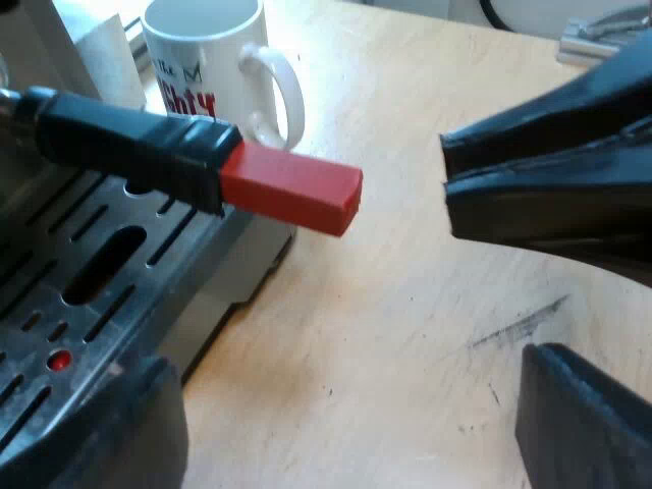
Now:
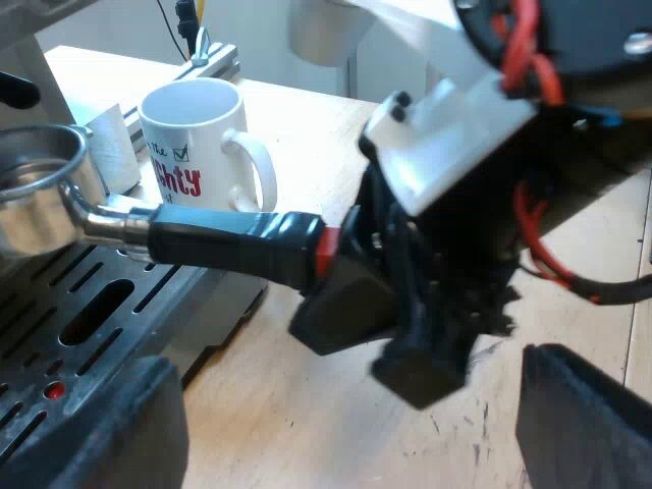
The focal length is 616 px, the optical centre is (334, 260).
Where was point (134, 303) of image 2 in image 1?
[148, 253]
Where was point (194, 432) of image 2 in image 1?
[220, 400]
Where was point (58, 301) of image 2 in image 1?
[58, 251]
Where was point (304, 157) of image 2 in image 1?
[330, 77]
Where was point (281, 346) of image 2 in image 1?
[315, 301]
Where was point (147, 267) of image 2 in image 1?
[160, 210]
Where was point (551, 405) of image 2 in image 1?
on the gripper
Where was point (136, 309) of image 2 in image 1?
[149, 261]
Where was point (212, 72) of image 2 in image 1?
out of view
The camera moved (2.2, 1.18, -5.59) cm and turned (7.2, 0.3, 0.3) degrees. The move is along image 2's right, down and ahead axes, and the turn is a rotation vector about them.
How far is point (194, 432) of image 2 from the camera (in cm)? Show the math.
Match in image 1: (220, 400)
Lens distortion: small
Without the rotation = (220, 400) rotated by (-7.2, -0.3, -0.3) degrees = (213, 485)
Shift in y = 485 - 432 = 53 px
Pixels from centre = 485 - 260 = 225 px
Depth = (focal length × move down - pixels from centre × move ahead) / shift = (616 × 1.18 - 225 × (-5.59)) / 53 = (726.88 - (-1257.75)) / 53 = 1984.63 / 53 = 37.4 cm
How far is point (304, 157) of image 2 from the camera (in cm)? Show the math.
Match in image 1: (330, 77)
Lens distortion: small
Without the rotation = (330, 77) rotated by (-7.2, -0.3, -0.3) degrees = (326, 159)
Shift in x = 326 - 304 = 22 px
Pixels from centre = 326 - 334 = -8 px
Depth = (focal length × move right - pixels from centre × move ahead) / shift = (616 × 2.2 - (-8) × (-5.59)) / 22 = (1355.2 - 44.72) / 22 = 1310.48 / 22 = 59.6 cm
